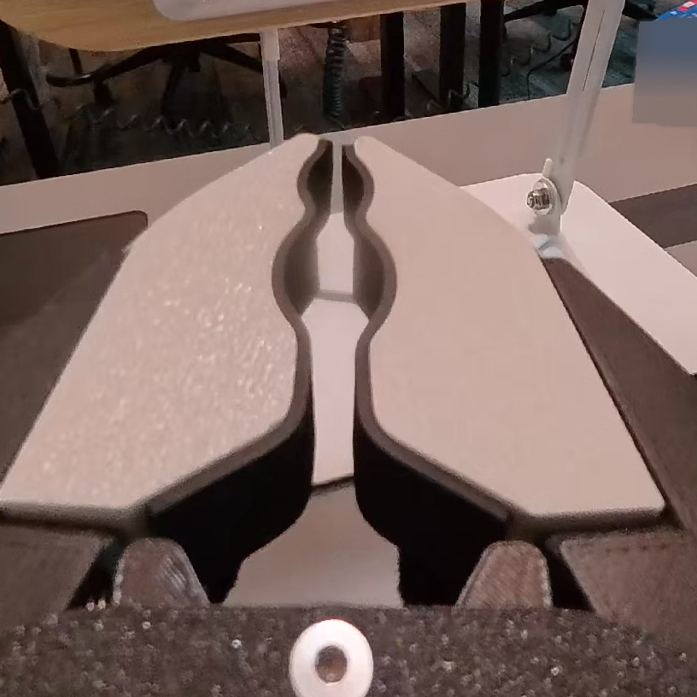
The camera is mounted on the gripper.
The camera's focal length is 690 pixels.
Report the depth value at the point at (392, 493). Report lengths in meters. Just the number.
0.076
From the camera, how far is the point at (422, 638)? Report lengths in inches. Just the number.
2.2
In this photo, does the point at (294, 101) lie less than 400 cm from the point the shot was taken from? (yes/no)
Yes
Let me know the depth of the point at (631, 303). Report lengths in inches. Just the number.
12.7
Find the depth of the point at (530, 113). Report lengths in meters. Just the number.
0.478
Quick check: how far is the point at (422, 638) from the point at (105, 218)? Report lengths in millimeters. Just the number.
397
